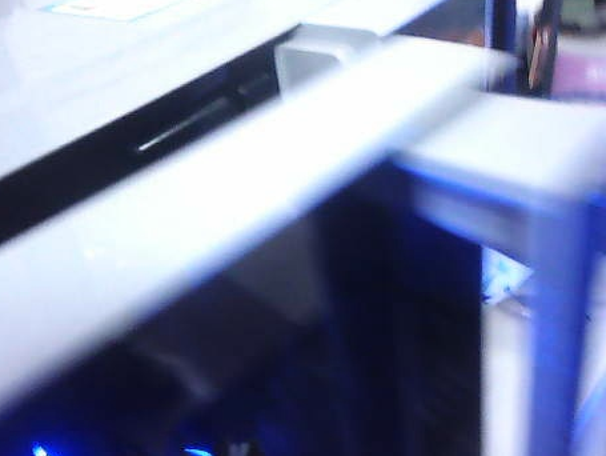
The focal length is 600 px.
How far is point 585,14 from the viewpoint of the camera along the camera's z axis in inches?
26.19

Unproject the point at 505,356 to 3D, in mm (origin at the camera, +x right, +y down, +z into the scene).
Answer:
(133, 84, 402)

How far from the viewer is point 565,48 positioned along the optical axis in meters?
0.625

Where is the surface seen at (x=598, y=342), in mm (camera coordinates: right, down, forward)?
(204, 78, 423)

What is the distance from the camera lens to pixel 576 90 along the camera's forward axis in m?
0.631

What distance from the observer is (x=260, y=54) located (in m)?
0.186

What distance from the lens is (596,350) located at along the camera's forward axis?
419 mm

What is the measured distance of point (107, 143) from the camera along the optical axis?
0.492ft

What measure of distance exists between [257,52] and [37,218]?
83 millimetres

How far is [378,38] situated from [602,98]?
1.739 feet

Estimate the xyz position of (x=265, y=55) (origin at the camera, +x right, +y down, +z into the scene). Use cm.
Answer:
(-1.2, -5.4, 18.9)

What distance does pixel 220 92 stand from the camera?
17.6cm

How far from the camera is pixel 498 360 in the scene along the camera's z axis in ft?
1.313

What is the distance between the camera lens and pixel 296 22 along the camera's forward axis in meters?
0.200
